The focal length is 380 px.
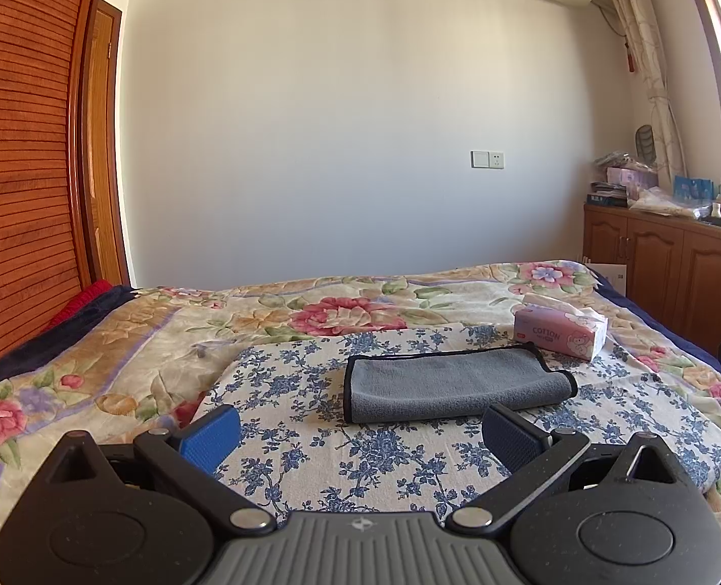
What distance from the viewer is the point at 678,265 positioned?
3.663 ft

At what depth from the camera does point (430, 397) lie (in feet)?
1.48

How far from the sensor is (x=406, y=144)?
1.76 metres

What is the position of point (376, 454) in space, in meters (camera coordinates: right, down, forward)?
(0.017, 0.171, 0.372)

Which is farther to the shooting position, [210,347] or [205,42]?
[205,42]

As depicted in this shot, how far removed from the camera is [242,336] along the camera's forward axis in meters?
0.79

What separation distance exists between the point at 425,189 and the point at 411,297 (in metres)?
0.99

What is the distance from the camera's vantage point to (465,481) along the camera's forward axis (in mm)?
318

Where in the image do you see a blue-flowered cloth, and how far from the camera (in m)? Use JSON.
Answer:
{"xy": [289, 390], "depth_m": 0.520}

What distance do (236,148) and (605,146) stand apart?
6.697ft

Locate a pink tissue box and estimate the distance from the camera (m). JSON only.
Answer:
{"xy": [560, 330], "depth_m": 0.569}

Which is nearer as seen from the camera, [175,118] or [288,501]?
[288,501]

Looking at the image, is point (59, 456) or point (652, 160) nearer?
point (59, 456)

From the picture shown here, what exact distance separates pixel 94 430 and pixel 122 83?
2076 mm

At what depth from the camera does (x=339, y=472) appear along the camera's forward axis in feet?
1.14

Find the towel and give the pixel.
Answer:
(454,388)

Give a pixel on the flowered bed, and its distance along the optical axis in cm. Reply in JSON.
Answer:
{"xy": [107, 355], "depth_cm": 62.2}

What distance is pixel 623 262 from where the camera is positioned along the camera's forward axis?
151.5 centimetres

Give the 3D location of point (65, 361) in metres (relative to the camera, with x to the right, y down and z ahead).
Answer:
(-0.574, 0.122, 0.555)

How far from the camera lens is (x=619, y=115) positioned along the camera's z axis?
166.8cm

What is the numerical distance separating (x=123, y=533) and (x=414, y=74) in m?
2.01
